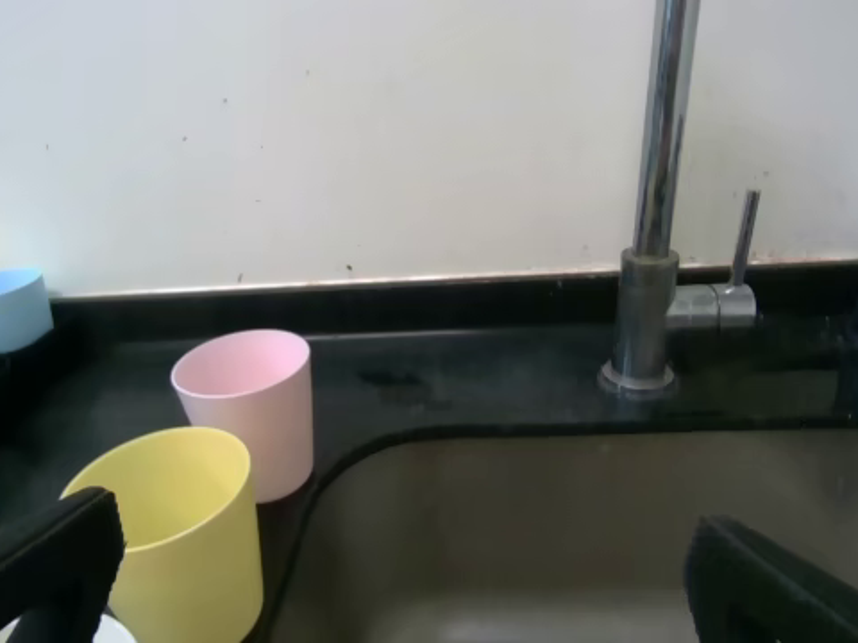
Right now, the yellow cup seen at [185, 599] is 6.5 inches from the gripper tips.
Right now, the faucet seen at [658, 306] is 13.3 inches from the gripper tips.
